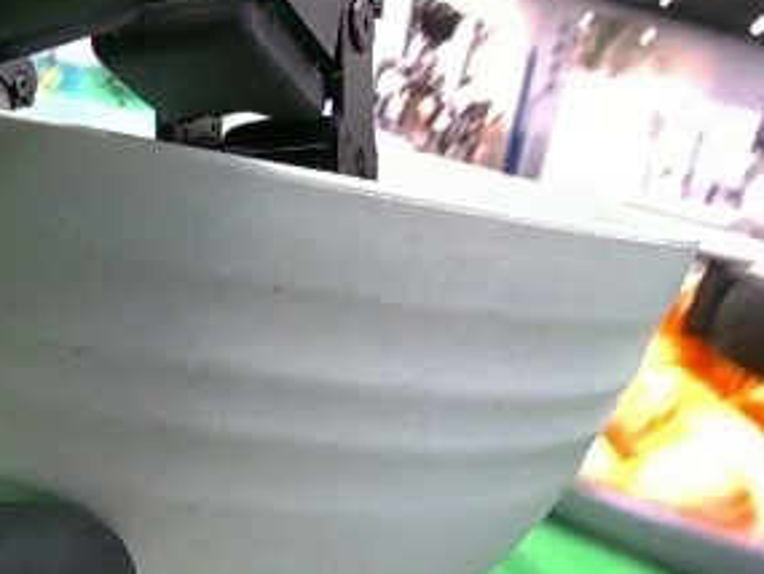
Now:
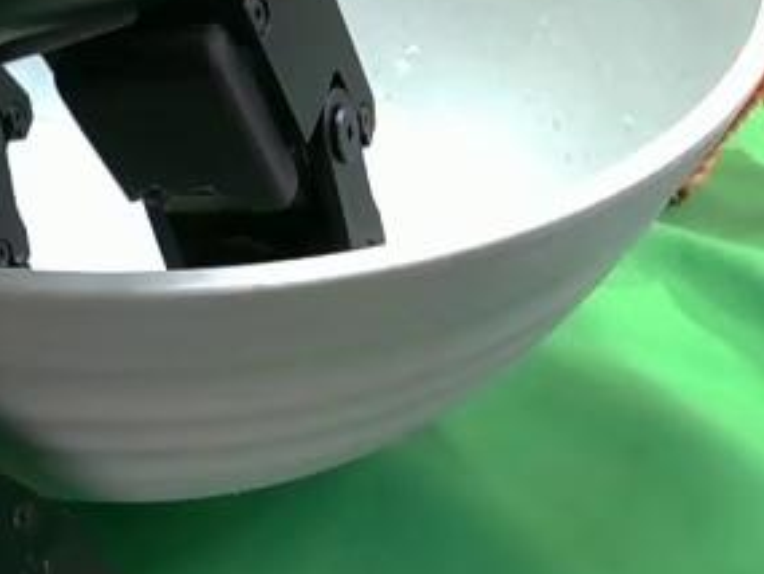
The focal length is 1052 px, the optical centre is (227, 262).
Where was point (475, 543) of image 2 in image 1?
out of view
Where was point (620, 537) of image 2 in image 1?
out of view
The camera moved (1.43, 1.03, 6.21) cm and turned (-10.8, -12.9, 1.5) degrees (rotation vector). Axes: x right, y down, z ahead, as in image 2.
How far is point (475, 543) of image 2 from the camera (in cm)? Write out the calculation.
In image 1: out of view, so can't triangulate
Estimated depth ≈ 17.9 cm
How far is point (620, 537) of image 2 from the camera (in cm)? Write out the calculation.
In image 1: out of view, so can't triangulate
Estimated depth ≈ 18.3 cm
